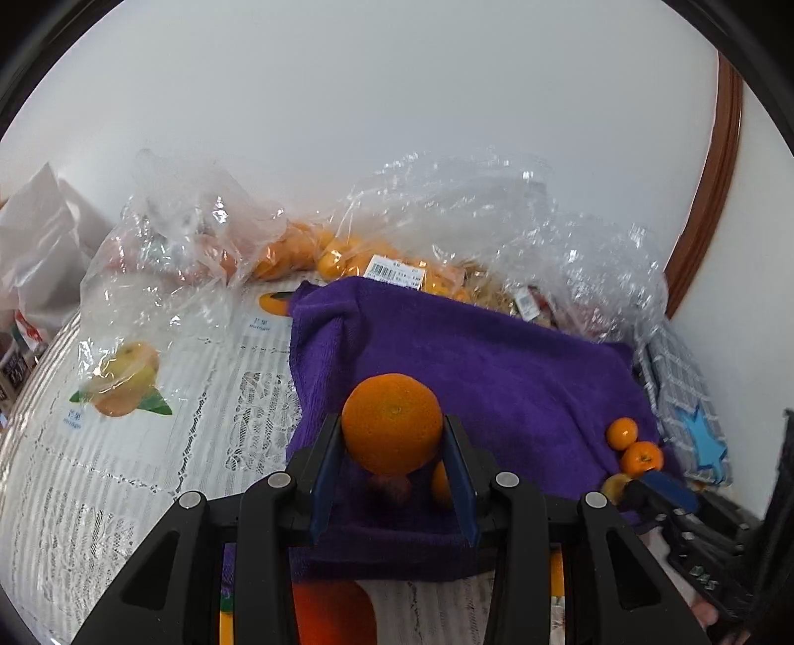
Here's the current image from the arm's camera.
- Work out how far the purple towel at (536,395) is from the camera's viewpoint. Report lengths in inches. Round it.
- 10 inches
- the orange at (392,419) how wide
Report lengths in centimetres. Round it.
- 4 centimetres
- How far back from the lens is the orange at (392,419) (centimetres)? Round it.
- 11 centimetres
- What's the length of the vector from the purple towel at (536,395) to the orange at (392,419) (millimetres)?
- 195 millimetres
